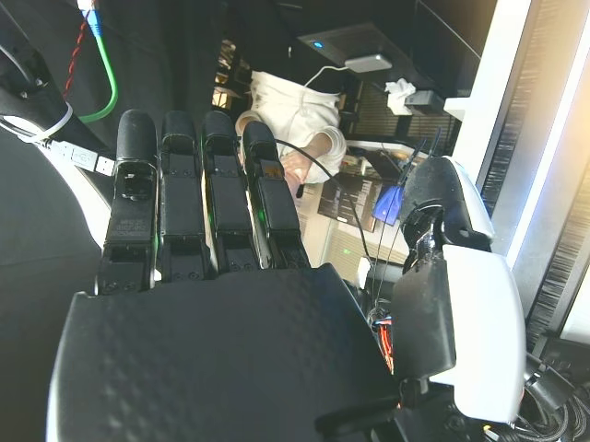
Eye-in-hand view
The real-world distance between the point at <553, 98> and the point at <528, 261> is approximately 7 inches.
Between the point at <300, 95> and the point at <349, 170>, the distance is 37 inches.
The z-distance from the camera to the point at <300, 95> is 46 inches.
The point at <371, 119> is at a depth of 58 inches.
